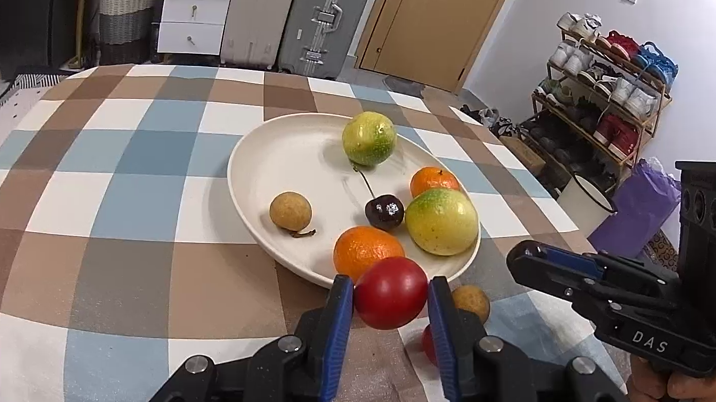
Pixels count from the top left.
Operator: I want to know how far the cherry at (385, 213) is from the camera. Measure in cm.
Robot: 24.9 cm
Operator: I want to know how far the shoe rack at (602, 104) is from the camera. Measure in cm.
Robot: 141.7 cm
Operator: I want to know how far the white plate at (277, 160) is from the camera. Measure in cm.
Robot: 27.5 cm
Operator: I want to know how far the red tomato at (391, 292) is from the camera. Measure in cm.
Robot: 12.0 cm
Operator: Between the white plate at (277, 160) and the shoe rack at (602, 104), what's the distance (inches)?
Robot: 71.6 in
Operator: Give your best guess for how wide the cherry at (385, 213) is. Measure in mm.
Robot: 31 mm
